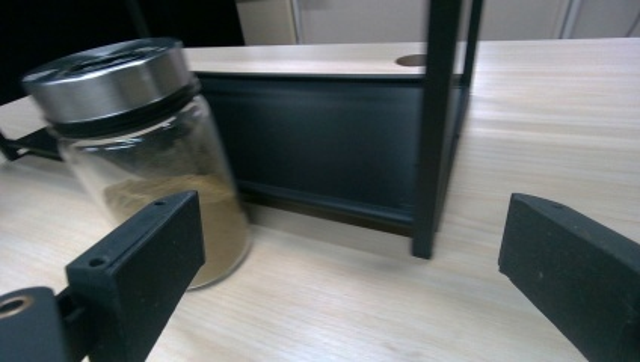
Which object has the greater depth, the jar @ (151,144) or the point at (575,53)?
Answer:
point at (575,53)
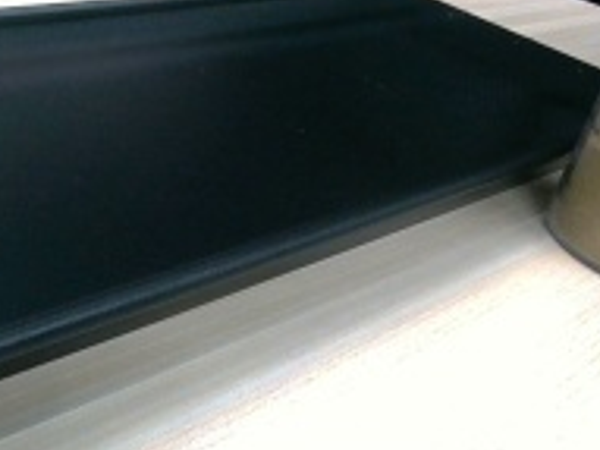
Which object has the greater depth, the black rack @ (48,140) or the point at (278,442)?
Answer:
black rack @ (48,140)
